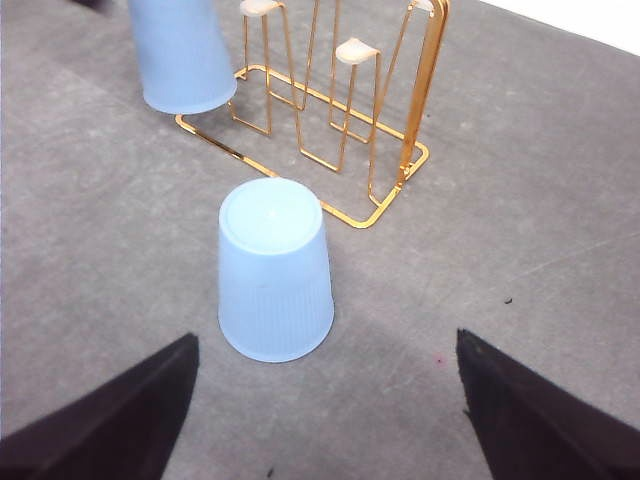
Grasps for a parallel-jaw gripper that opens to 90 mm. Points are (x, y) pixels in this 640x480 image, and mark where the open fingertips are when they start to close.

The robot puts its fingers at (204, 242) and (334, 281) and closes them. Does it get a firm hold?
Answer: Yes

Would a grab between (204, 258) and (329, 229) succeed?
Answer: Yes

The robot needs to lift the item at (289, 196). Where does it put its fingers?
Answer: [[200, 262], [342, 255]]

